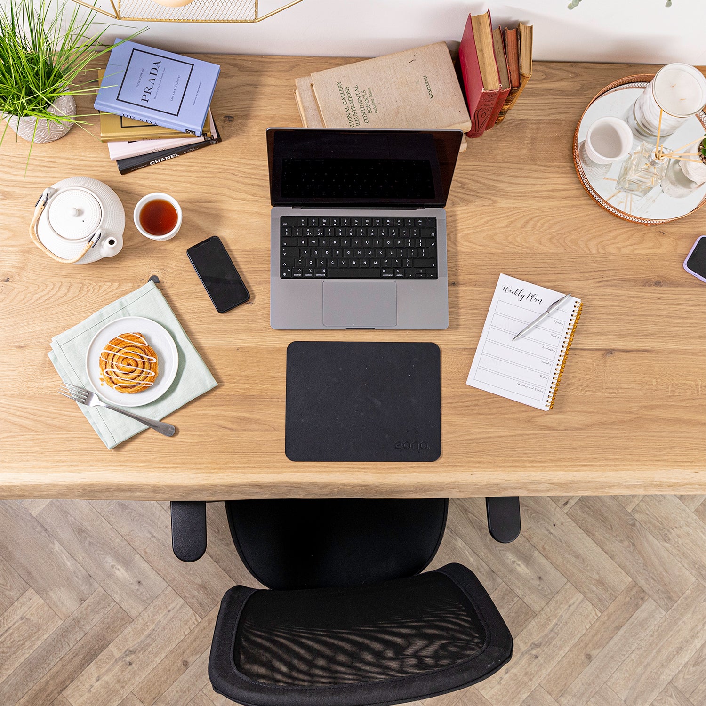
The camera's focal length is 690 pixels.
(1) Before I go further, how long is the black laptop keyboard? Round it. Write numbers in words.
Solution: Twenty-seven centimetres
(2) Please report the distance between the lens and the laptop. Round it. Write numbers in words.
Solution: One hundred twenty-one centimetres
(3) Could you tell me the width of the spiral notebook? Round it. Write numbers in words.
Solution: Sixteen centimetres
(4) How long is the vintage book near (393, 91) please? Round it. Write numbers in words.
Solution: Twenty-eight centimetres
